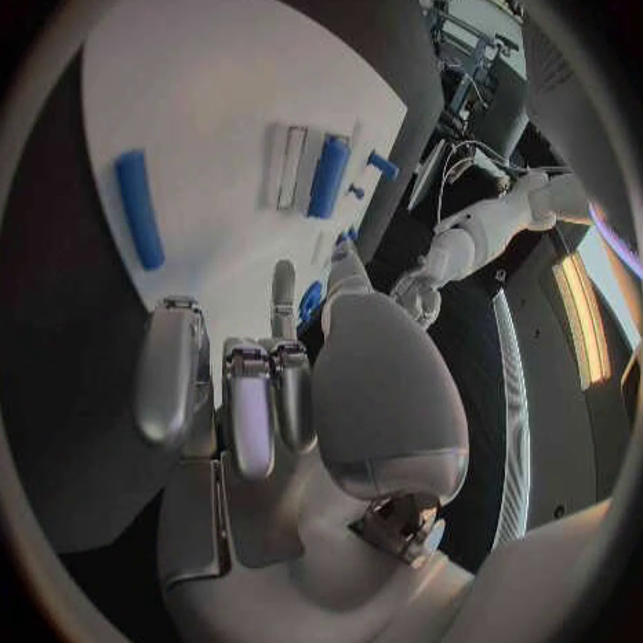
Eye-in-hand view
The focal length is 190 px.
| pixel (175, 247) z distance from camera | 3.7 in |
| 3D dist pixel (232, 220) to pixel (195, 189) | 1.5 in |
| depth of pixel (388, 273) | 55.6 in |
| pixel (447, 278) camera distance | 12.9 in |
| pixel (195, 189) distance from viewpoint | 3.3 in |
